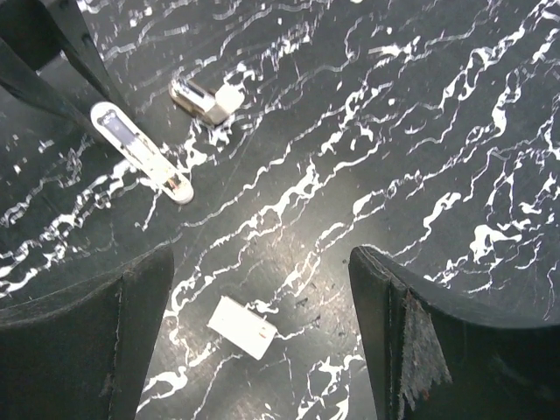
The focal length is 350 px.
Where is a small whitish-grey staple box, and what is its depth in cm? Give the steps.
Location: (232, 321)
Endpoints: (215, 310), (269, 345)
Size in the image = √((269 - 215)² + (345 - 310)²) = 64 px
Physical size ≈ 5.6 cm
Distance = focal length × physical size / size in the image = 350 × 5.6 / 64 = 30.6 cm
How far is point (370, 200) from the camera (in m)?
0.349
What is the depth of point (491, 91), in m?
0.384
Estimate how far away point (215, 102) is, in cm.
33.4
